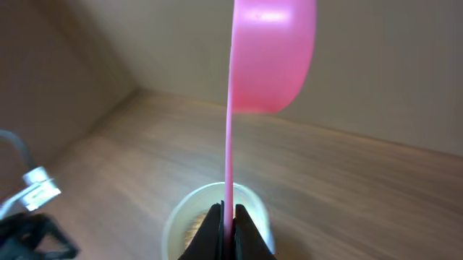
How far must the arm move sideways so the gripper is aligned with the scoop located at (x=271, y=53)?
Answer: right: 1.9 cm
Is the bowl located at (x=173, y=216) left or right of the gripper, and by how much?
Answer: left: 9.6 cm
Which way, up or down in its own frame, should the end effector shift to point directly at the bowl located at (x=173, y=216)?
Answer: down
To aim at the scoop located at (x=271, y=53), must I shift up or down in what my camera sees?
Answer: up
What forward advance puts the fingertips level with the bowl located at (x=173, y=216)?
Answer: around 23.0 cm
